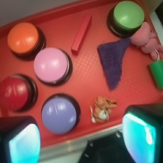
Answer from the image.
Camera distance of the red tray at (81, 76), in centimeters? 26.1
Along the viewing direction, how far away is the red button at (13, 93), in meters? 0.229
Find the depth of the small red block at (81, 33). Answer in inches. 9.6
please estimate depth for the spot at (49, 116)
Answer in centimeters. 22.4
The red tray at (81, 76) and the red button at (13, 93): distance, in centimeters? 15.1
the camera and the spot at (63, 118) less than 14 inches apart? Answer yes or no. yes
